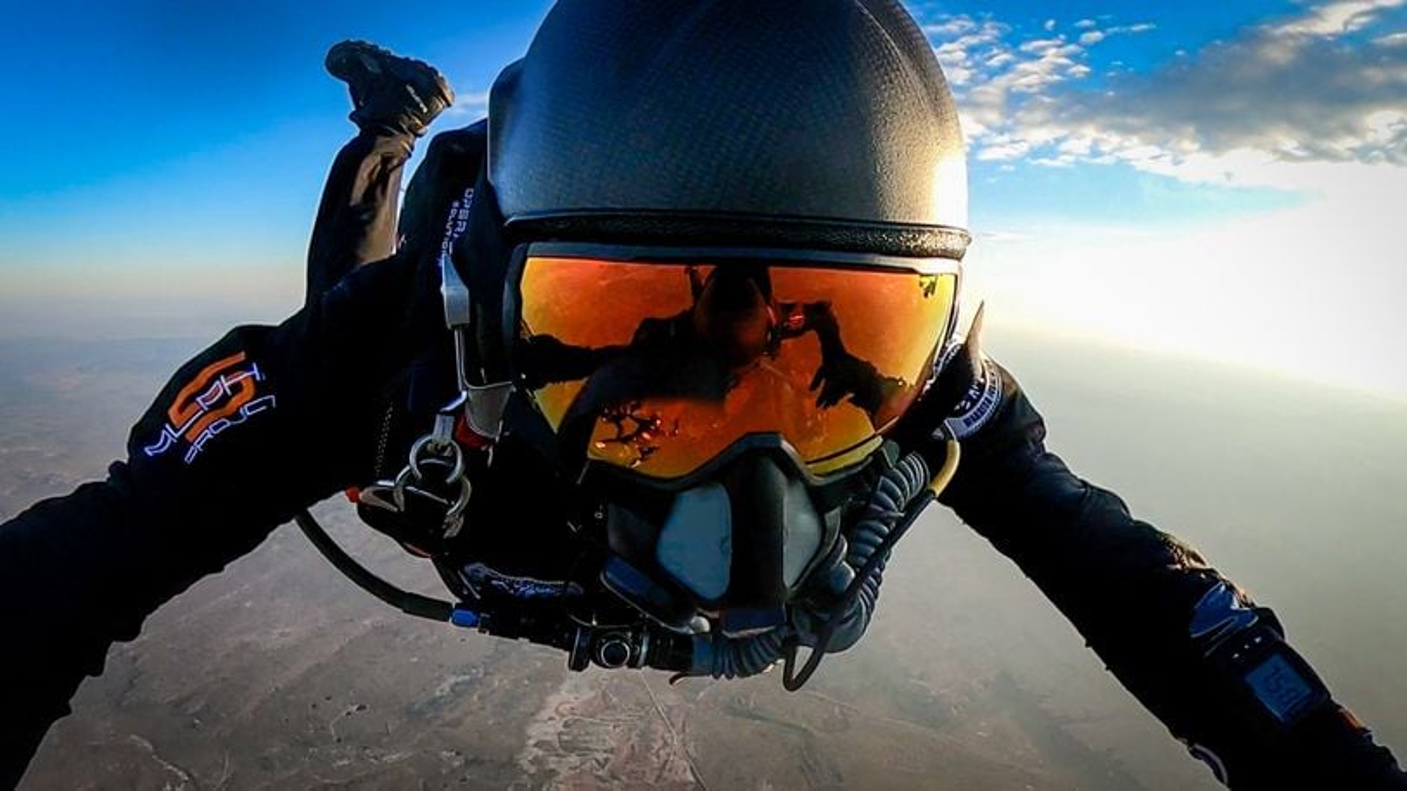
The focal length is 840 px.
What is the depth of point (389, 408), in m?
0.45
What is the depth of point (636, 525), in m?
0.39
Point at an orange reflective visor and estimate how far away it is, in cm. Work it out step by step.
Pixel: (726, 353)
Edges: (519, 360), (944, 339)
Apparent span = √((944 − 519)² + (360 − 339)²) = 426 px
Real span ≈ 18.2 cm
Distance from the camera = focal length × real span ÷ apparent span = 840 × 18.2 ÷ 426 = 35.9 cm
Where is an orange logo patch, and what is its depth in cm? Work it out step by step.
Pixel: (211, 406)
Edges: (147, 455), (258, 368)
Apparent span = √((258 − 147)² + (455 − 368)²) = 141 px
Real span ≈ 7.3 cm
Distance from the camera = focal length × real span ÷ apparent span = 840 × 7.3 ÷ 141 = 43.5 cm
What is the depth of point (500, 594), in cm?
49.6
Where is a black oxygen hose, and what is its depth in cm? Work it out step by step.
Pixel: (372, 579)
Edges: (294, 520), (446, 622)
Apparent span = √((446 − 294)² + (622 − 520)²) = 183 px
Real span ≈ 10.6 cm
Distance from the camera = focal length × real span ÷ apparent span = 840 × 10.6 ÷ 183 = 48.7 cm
